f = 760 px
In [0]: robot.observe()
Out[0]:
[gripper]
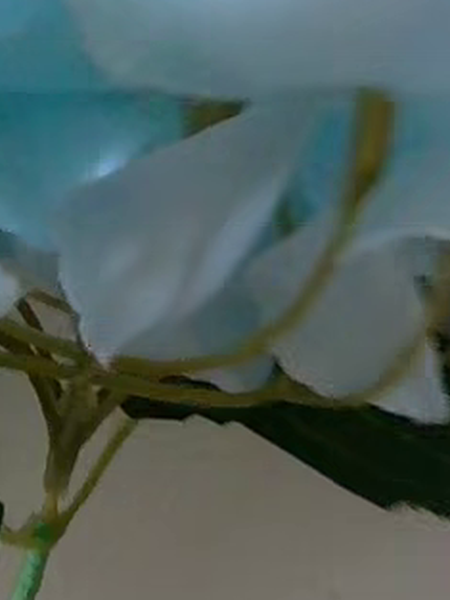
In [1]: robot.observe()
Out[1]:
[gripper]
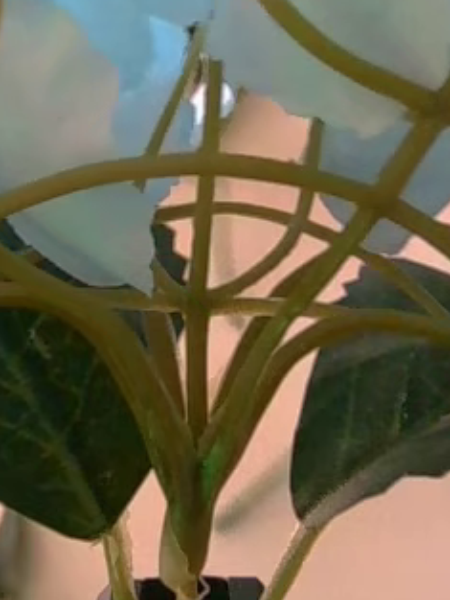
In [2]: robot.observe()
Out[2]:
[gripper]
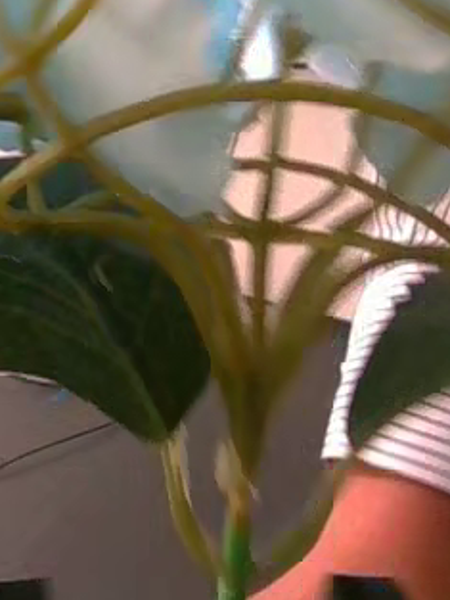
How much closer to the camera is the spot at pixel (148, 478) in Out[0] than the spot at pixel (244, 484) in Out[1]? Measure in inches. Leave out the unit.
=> 12.3
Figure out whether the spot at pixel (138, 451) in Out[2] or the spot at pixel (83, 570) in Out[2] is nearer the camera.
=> spot at pixel (83, 570) in Out[2]
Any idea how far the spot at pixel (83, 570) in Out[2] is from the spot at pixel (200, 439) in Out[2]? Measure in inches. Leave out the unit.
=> 16.4
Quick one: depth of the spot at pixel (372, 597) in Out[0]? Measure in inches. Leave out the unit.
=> 5.9
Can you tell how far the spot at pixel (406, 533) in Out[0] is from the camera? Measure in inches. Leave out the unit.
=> 5.8
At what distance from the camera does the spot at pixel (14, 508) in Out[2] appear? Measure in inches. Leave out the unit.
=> 61.6
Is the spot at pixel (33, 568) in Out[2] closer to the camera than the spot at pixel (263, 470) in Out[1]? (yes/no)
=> no
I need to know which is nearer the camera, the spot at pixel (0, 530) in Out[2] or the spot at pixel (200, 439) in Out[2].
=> spot at pixel (0, 530) in Out[2]
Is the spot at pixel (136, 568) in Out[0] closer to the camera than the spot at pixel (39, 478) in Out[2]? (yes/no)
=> yes
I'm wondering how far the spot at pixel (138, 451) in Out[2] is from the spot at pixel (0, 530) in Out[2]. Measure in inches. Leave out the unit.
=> 13.7
